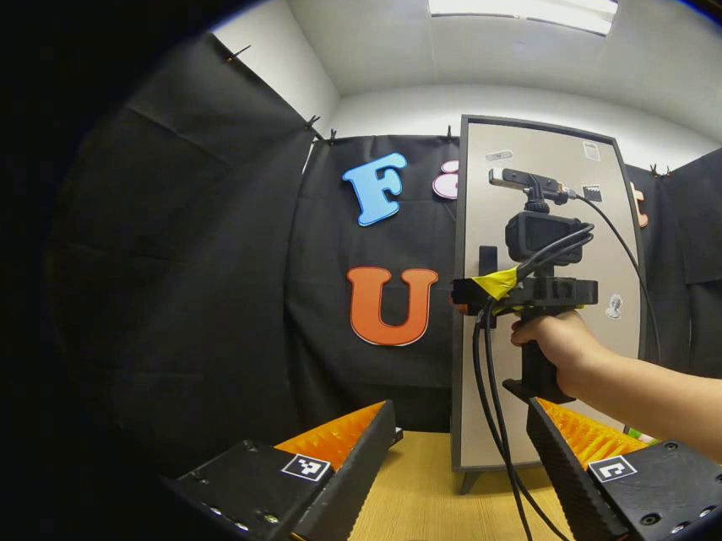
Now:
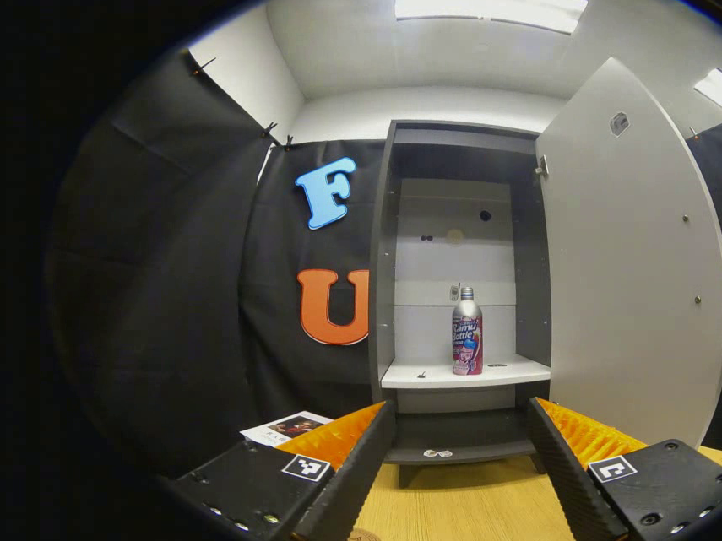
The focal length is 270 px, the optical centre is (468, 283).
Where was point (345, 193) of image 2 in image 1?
[397, 189]
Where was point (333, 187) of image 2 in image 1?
[383, 183]
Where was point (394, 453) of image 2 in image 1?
[461, 461]
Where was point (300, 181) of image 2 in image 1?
[347, 176]
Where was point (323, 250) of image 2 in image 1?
[375, 247]
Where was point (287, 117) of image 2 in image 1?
[326, 112]
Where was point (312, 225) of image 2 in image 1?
[361, 222]
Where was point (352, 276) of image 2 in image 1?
[406, 275]
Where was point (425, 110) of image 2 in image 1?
[471, 107]
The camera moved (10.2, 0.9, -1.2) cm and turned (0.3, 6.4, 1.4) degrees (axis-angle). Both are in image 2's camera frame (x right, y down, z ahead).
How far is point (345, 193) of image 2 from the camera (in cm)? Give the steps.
In image 1: (397, 189)
Lens distortion: too large to triangulate
Depth by eye ≈ 96.4 cm
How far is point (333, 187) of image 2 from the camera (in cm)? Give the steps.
In image 1: (383, 183)
Lens distortion: too large to triangulate
Depth by eye ≈ 95.4 cm
